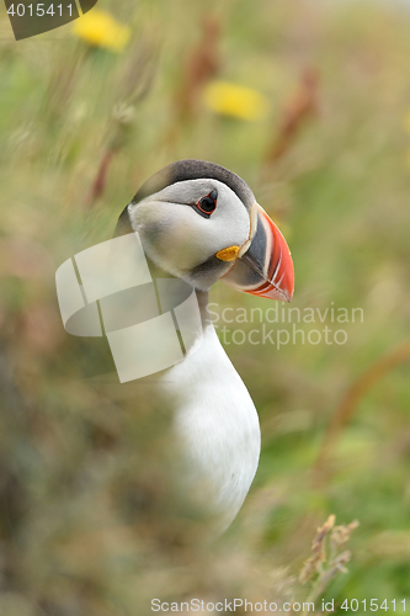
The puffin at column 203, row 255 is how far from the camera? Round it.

40 cm

